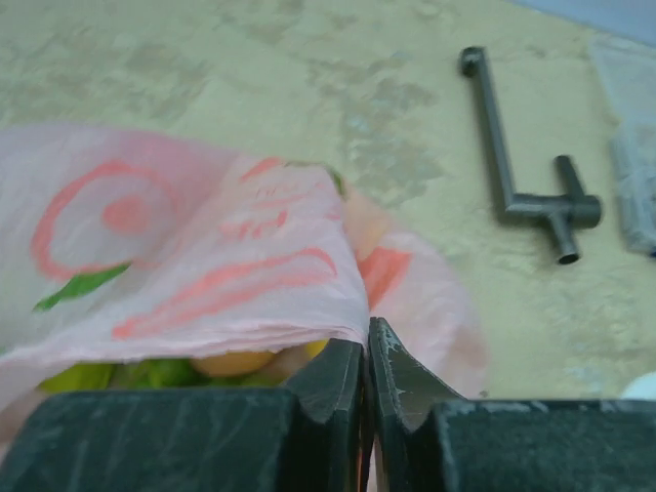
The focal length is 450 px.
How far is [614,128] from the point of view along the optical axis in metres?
0.43

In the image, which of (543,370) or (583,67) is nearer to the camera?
(543,370)

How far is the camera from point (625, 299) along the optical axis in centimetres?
34.9

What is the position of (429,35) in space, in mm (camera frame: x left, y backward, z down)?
(-108, -462, -222)

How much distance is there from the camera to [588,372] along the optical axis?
320 millimetres

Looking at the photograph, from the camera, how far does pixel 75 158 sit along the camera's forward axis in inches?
11.06

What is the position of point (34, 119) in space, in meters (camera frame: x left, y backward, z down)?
(0.231, -0.376, -0.100)

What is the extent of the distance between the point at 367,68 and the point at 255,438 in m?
0.45

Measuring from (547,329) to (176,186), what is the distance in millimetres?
288

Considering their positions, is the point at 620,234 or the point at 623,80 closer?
the point at 620,234

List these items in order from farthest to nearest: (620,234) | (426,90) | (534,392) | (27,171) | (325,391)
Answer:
(426,90), (620,234), (534,392), (27,171), (325,391)

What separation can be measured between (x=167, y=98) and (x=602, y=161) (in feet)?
1.33

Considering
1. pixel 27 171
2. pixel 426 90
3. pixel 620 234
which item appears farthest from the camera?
pixel 426 90

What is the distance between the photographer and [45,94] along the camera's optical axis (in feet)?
1.27

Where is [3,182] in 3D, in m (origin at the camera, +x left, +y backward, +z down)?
(0.184, -0.272, -0.036)

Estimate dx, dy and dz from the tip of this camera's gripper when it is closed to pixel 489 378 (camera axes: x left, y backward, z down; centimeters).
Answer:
(-10.4, -16.6, 6.9)

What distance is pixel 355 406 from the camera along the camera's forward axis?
8.0cm

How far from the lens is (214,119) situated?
391mm

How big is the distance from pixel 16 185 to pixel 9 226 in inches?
1.00

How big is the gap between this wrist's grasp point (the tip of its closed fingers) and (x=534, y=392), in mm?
227

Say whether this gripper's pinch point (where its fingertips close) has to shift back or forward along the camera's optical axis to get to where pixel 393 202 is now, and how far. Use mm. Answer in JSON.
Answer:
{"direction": "forward", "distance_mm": 224}

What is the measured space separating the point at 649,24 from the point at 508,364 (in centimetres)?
47.5

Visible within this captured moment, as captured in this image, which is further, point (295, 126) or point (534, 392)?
point (295, 126)

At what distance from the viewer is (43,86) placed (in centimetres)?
39.0

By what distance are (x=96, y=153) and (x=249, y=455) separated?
294mm

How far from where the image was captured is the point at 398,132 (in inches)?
15.84

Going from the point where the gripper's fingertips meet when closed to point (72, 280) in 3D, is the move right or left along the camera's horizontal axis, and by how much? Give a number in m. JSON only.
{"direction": "left", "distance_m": 0.150}
